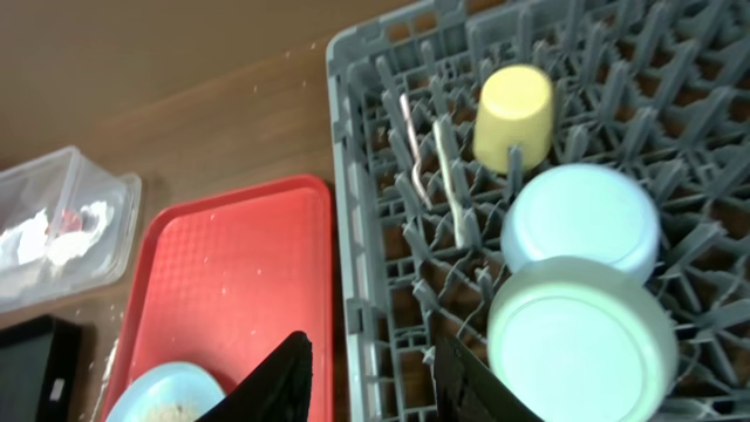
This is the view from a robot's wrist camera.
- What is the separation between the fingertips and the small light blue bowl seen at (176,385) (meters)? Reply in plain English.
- Around 0.442 meters to the small light blue bowl seen at (176,385).
